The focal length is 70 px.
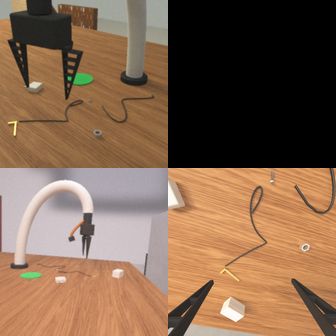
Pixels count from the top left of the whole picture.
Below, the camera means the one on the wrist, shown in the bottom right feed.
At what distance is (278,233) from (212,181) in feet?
0.51

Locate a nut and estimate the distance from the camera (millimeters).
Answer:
(306, 247), 163 millimeters

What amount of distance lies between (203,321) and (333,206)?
492 millimetres

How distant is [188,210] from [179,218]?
29mm

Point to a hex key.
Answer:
(229, 273)

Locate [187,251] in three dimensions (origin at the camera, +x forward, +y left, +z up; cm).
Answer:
(17.2, 15.3, 0.1)

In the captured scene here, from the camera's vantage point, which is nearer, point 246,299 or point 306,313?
point 246,299

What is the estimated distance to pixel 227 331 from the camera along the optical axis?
14.74 inches

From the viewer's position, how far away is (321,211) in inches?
5.47

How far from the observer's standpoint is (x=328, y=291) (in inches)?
8.29

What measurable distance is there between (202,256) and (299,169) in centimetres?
25.5

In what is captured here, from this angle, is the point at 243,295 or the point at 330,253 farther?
the point at 243,295

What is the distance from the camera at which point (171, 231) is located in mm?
156

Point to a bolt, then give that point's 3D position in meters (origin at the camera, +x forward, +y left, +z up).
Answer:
(272, 180), at (0.122, -0.034, 0.120)

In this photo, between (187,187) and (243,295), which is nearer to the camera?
(187,187)

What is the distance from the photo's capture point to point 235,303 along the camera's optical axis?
0.21 metres

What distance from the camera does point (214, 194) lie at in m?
0.13

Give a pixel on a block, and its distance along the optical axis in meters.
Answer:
(233, 309), 0.196 meters

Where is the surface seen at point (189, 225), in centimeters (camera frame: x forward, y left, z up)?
(15.2, 13.1, 5.6)

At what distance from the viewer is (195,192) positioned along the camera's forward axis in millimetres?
132

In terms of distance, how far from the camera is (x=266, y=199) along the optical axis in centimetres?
13.5
